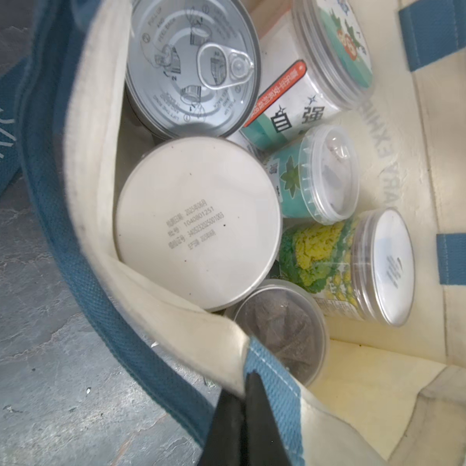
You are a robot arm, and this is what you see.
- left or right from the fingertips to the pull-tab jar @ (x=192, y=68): left
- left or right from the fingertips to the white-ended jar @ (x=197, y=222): left
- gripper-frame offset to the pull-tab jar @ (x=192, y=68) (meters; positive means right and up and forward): -0.03, 0.10, 0.10
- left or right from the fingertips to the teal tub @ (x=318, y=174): right
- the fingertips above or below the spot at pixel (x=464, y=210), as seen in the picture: below
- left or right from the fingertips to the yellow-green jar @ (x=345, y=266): right
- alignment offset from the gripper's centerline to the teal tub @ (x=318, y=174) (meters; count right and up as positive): 0.05, 0.04
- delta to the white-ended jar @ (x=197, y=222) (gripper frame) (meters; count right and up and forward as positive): -0.02, 0.04, 0.05
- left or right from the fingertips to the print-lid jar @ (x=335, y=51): right
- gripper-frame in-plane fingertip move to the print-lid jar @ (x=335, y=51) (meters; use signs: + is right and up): 0.06, 0.11
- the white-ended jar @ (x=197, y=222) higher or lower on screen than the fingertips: higher
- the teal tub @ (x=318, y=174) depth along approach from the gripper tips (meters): 0.12
